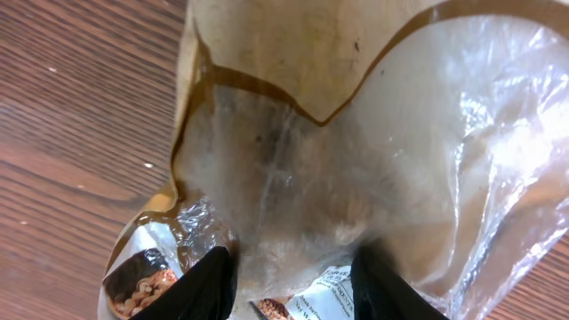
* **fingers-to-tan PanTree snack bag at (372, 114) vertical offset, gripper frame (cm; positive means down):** -4.4
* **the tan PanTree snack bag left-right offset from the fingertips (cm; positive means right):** 3.0
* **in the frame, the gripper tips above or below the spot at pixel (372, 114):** below
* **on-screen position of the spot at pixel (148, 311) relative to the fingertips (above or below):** below
